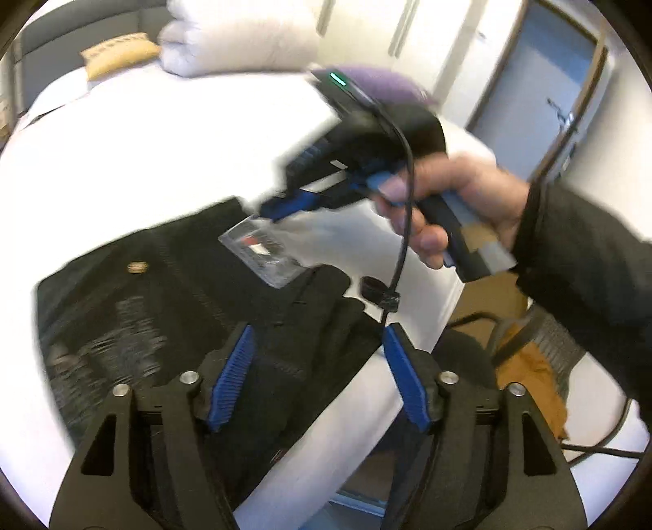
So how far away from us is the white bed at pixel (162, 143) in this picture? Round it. approx. 36 centimetres
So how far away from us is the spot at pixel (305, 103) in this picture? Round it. approx. 60 centimetres
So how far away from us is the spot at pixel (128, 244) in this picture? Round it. approx. 22 centimetres
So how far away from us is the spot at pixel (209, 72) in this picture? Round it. approx. 71 centimetres
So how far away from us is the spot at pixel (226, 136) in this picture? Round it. approx. 40 centimetres
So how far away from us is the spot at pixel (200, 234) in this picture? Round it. approx. 25 centimetres
